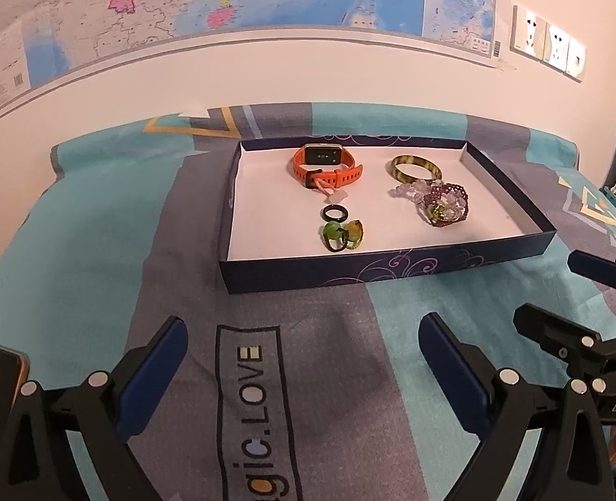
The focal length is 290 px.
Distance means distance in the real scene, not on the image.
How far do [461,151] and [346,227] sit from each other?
9.32 inches

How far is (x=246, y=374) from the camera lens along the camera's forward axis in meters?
0.152

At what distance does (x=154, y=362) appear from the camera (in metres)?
0.079

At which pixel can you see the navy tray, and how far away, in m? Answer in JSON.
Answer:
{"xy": [394, 264], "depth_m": 0.190}

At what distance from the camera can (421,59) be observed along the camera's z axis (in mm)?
329

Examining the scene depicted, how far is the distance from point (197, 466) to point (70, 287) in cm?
18.1

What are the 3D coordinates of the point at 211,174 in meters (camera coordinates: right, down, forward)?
(-0.107, -0.083, 0.298)

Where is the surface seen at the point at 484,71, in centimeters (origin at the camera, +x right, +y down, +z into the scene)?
(29.0, -28.6, 33.6)

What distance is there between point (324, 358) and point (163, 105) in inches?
15.30

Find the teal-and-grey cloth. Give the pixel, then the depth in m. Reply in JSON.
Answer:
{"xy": [79, 271], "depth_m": 0.196}

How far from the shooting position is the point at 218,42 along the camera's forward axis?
0.292 metres

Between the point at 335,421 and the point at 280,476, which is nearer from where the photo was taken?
the point at 280,476

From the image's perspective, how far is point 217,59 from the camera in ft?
1.012

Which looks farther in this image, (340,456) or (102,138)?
(102,138)

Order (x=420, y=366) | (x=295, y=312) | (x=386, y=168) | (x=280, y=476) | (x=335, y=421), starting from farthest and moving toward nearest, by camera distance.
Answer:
(x=386, y=168) → (x=295, y=312) → (x=420, y=366) → (x=335, y=421) → (x=280, y=476)

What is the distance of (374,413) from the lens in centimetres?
13.7

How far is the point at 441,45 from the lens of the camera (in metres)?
0.311

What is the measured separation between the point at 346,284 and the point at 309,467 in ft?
0.405

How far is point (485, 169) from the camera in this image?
29.8cm
